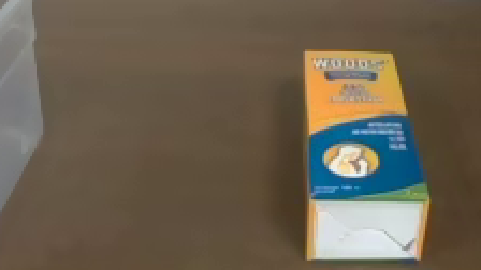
Q1. If the camera rolled a full turn around its lens axis, which side of the image would the box at (366, 178) be on, left or right?
(A) right (B) left
A1. (A)

Q2. To spot the box at (366, 178) near the beginning of an edge-to-edge sweep of the photo, should the sweep begin at the left or right edge?
(A) right (B) left
A2. (A)

